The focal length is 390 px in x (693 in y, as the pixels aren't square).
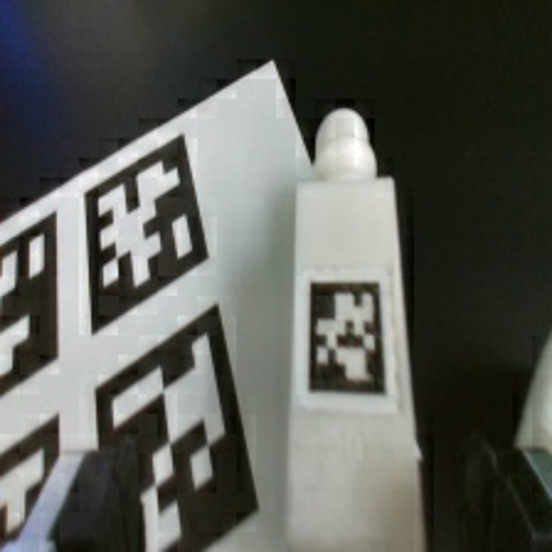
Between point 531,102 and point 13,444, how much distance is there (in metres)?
0.220

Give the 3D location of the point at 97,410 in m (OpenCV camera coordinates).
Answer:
(-0.065, 0.028, 0.140)

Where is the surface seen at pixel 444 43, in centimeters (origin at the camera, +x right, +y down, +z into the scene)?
(8.0, -6.3, 19.0)

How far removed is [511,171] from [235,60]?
0.133m

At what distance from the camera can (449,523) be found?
11.4 centimetres

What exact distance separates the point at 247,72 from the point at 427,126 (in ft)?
0.293

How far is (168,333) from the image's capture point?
148 mm

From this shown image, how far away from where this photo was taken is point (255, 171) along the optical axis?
0.173 meters

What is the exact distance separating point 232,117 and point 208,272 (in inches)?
2.11

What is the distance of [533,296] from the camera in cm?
13.6

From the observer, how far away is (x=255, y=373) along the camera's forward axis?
0.137 m

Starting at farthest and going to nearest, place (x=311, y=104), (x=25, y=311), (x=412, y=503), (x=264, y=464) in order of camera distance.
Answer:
1. (x=311, y=104)
2. (x=25, y=311)
3. (x=264, y=464)
4. (x=412, y=503)

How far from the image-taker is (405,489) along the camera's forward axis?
0.291ft

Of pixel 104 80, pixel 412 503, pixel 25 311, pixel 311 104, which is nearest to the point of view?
pixel 412 503

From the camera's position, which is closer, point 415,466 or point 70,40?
point 415,466

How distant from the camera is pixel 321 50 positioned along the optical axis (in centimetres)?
20.0

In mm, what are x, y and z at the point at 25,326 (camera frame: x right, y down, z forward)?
(-102, 12, 157)

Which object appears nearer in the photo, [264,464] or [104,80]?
[264,464]

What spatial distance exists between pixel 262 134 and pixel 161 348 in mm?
73

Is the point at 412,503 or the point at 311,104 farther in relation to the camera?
the point at 311,104

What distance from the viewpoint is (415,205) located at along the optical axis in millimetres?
157

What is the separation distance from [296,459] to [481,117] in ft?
0.423

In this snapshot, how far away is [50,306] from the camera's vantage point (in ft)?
0.523
